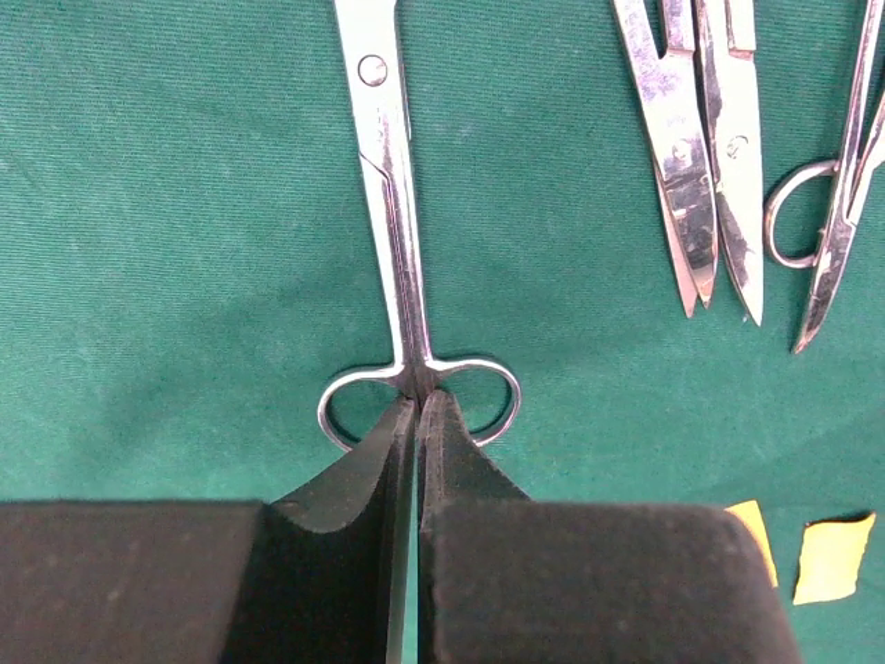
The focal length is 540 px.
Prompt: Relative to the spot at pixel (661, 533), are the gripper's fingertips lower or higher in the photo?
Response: higher

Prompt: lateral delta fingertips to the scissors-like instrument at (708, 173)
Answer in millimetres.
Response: right 63 millimetres

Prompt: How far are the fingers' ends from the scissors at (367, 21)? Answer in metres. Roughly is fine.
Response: about 0.09 metres

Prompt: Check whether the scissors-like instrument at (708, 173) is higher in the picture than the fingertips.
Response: yes

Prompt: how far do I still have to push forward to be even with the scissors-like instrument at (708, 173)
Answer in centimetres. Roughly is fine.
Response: about 2 centimetres

